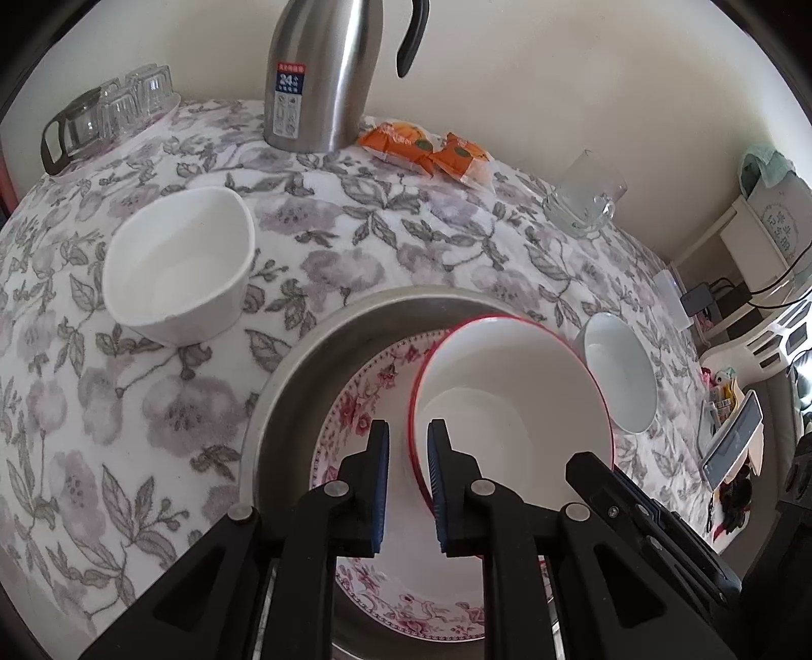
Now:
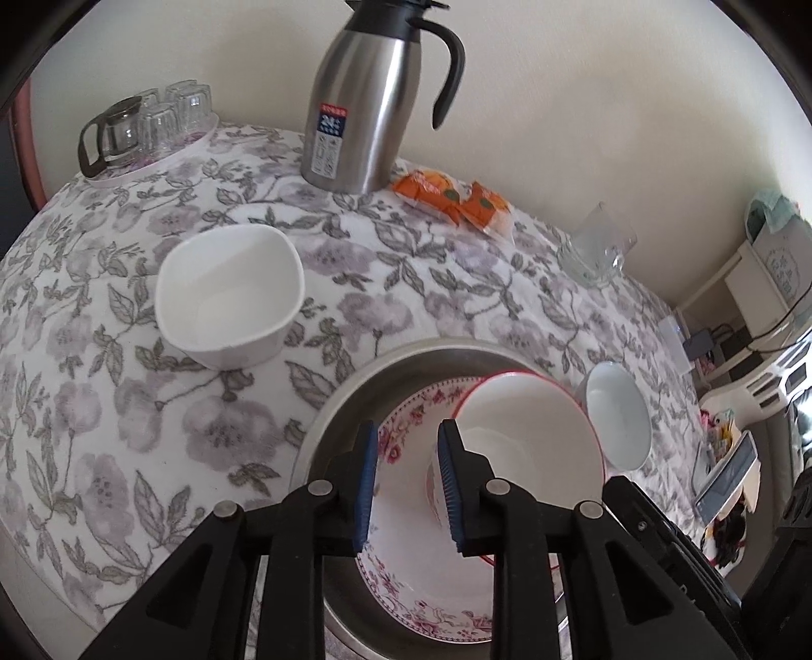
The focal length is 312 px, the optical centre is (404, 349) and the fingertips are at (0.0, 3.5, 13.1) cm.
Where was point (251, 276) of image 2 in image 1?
[203, 243]
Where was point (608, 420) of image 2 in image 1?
[610, 376]
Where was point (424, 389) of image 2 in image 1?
[393, 345]
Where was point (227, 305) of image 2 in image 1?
[179, 276]
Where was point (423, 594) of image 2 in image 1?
[408, 587]
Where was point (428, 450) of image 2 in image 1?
[402, 417]
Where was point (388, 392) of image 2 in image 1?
[354, 352]
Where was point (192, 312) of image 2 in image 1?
[144, 288]
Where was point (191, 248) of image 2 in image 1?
[141, 220]
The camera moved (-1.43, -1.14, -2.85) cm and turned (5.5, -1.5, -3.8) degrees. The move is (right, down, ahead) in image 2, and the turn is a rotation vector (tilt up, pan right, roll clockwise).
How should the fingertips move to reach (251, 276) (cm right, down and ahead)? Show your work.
Same point in image 1: (203, 243)
Lens distortion: too large to triangulate
Depth ≈ 24.9 cm
Right of the camera ≈ -13.7 cm
Down from the camera ≈ -6.4 cm
From the fingertips = (right, down, depth) - fingertips = (-13.7, -6.4, 24.9) - (0.0, 3.5, 13.1) = (-13.7, -9.9, 11.8) cm
Between the fingers? no
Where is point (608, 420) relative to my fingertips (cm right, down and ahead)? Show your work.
Same point in image 1: (610, 376)
Lens distortion: too large to triangulate
Depth ≈ 27.1 cm
Right of the camera ≈ 21.4 cm
Down from the camera ≈ 7.4 cm
From the fingertips = (right, down, depth) - fingertips = (21.4, 7.4, 27.1) - (0.0, 3.5, 13.1) = (21.4, 3.9, 14.0) cm
Between the fingers? no
